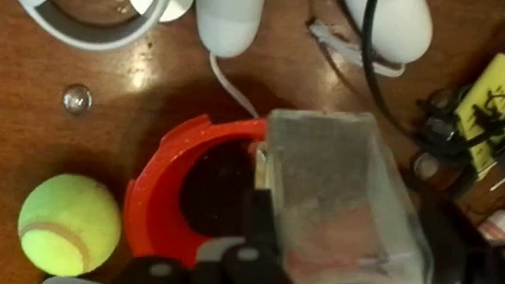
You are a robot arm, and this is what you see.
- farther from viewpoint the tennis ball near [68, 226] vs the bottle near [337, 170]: The tennis ball
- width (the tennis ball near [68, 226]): 6.2 centimetres
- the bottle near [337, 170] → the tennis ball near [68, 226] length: 21.4 centimetres
